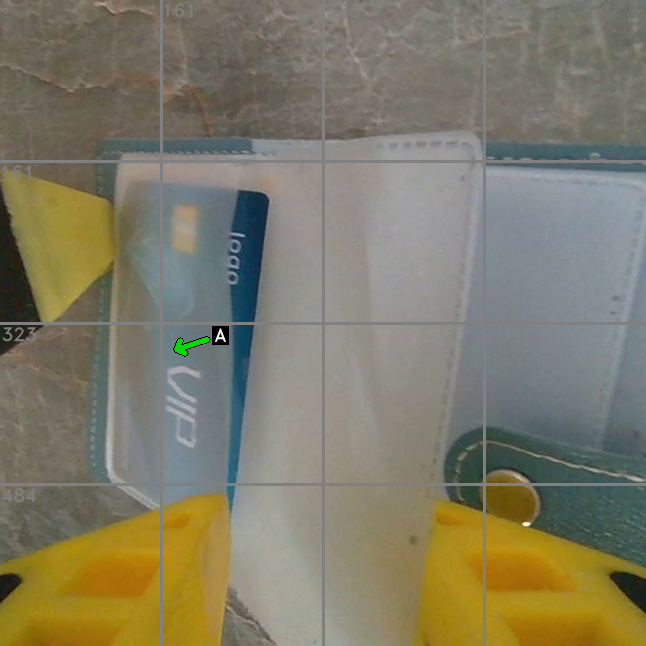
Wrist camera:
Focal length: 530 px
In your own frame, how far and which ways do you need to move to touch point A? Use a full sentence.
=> The TCP reaches point A after a tool-frame translation of 34 mm to the left, 7 mm up and 48 mm forward.
